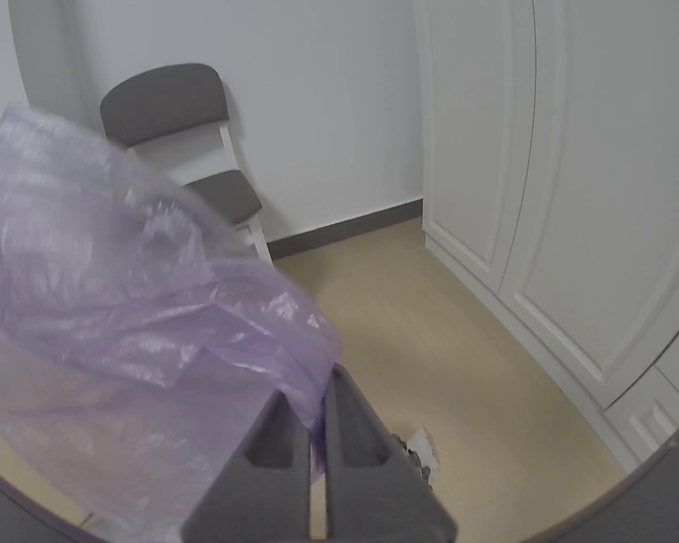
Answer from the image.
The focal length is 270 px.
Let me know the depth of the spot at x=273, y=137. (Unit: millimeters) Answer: Estimated at 812 millimeters.
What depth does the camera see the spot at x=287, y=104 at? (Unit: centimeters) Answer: Approximately 75.9 centimeters.
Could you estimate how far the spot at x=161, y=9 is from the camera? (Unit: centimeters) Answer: 44.5 centimeters, roughly.
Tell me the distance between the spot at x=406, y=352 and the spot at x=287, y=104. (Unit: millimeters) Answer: Best guess: 845 millimeters.
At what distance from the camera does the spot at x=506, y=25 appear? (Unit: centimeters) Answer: Depth: 33.3 centimeters.
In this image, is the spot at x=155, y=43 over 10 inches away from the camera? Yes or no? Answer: Yes.
